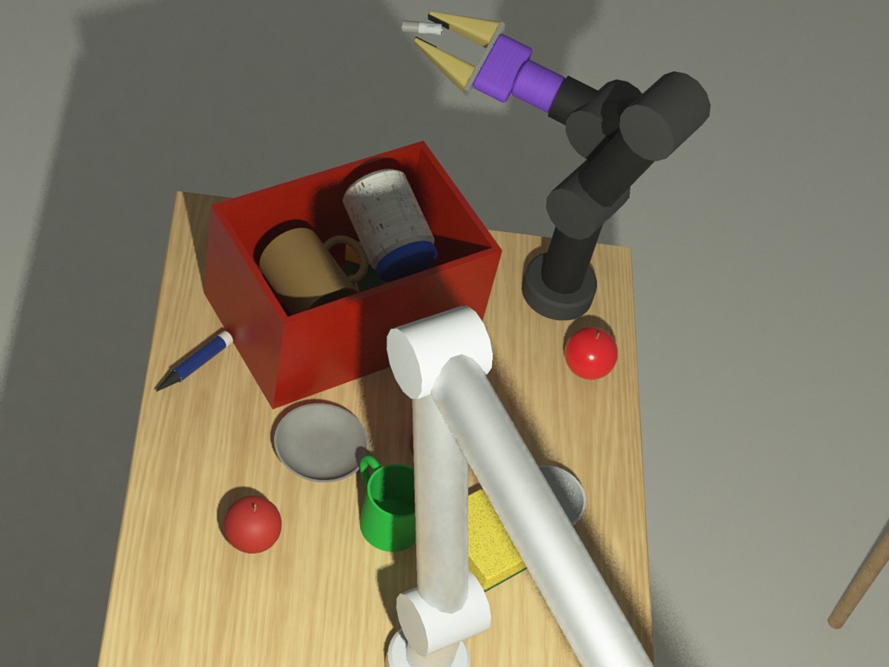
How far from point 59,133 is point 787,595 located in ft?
5.49

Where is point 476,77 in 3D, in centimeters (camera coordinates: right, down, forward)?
(4.0, -32.0, 217.0)

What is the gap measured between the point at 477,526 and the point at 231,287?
1.389ft

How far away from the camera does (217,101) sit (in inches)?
141.47

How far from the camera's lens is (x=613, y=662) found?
4.901 feet

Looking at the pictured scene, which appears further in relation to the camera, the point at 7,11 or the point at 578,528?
the point at 7,11

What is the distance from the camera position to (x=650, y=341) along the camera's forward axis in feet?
11.09

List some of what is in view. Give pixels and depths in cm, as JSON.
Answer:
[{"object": "battery", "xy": [421, 27], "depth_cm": 218.8}]

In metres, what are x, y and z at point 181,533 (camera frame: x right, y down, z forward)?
(-0.306, 0.232, 2.017)

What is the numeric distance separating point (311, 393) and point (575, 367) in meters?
0.34

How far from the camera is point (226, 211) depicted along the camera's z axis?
2118 millimetres

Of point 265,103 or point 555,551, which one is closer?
point 555,551

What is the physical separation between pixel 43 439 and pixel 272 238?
0.99 meters

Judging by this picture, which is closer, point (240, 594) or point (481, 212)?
point (240, 594)

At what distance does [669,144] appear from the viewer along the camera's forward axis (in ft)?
6.51

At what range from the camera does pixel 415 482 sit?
1.74 meters

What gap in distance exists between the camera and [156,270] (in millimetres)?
3295

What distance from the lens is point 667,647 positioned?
116.75 inches
